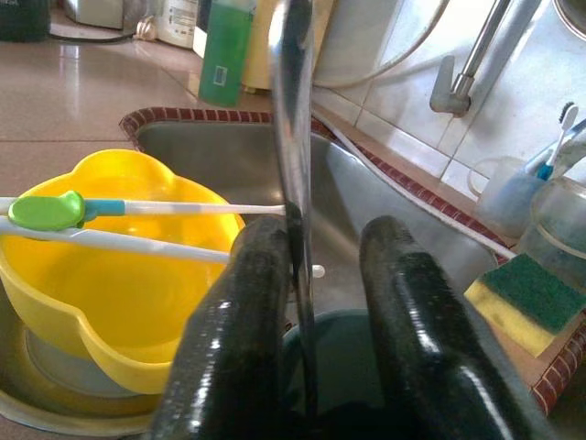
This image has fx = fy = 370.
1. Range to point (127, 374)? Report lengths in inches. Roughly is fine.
Roughly 5 in
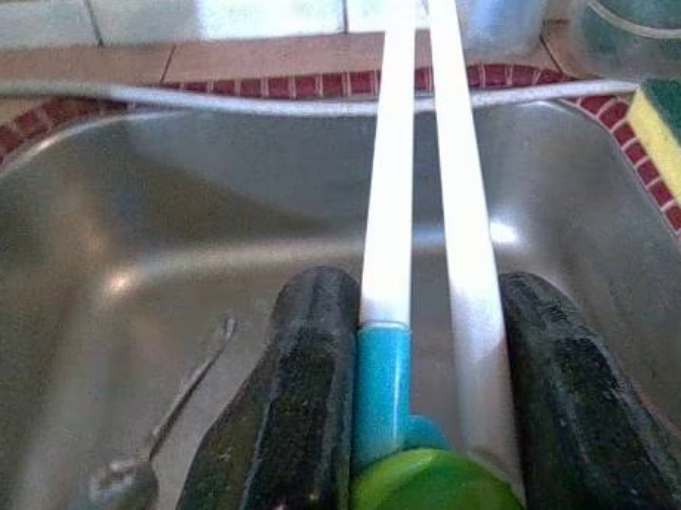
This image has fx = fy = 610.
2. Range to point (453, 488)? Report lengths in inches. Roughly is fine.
Roughly 3 in
